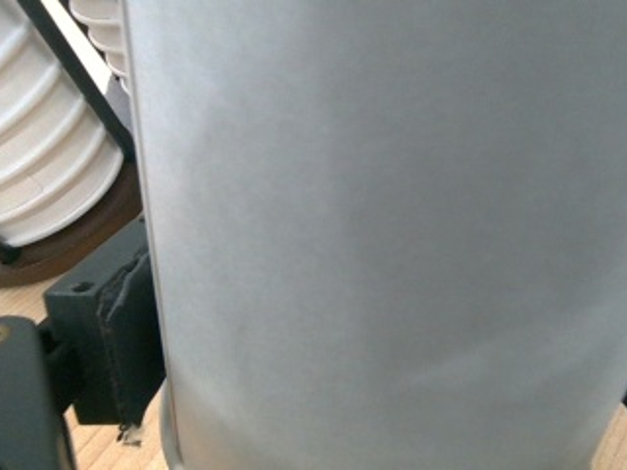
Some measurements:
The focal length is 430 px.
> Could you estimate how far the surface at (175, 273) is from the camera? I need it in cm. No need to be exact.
6 centimeters.
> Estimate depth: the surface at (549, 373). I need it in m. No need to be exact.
0.06 meters.
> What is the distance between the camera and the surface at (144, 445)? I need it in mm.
138 millimeters.
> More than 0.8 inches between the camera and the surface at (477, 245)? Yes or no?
Yes.
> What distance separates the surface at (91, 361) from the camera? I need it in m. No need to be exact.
0.07 meters.
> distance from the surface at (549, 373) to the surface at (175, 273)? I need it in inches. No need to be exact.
2 inches.
